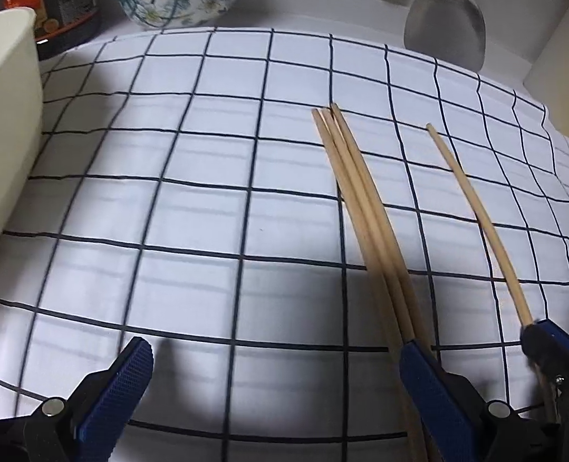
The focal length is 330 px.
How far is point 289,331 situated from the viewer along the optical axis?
130mm

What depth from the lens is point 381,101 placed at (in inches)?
8.68

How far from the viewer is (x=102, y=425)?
6.4 cm

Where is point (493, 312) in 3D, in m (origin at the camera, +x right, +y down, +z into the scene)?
(0.116, 0.043, 0.148)

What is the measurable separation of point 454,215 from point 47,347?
227 millimetres

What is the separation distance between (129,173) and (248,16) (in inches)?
9.53

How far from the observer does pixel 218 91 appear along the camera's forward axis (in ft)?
0.668

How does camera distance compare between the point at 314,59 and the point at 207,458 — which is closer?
the point at 207,458

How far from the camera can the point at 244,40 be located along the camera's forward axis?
21.8cm

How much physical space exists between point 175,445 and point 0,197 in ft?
0.461

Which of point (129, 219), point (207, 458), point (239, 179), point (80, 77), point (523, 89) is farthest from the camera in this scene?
point (523, 89)

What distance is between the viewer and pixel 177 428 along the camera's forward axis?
0.103m

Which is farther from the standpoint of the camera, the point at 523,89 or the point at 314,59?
the point at 523,89

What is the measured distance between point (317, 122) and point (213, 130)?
64 mm

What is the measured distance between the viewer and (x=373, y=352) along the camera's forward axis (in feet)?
0.424

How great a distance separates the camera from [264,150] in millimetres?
181

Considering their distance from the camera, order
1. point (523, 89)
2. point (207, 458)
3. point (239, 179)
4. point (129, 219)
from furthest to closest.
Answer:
1. point (523, 89)
2. point (239, 179)
3. point (129, 219)
4. point (207, 458)

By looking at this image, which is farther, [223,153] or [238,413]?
[223,153]

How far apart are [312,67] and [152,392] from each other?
22.7 centimetres

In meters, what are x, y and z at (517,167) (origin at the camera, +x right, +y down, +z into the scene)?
(0.197, -0.057, 0.219)

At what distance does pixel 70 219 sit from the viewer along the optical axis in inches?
5.54

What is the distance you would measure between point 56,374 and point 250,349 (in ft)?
0.286

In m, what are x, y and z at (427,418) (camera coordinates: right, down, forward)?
(0.045, 0.057, 0.080)
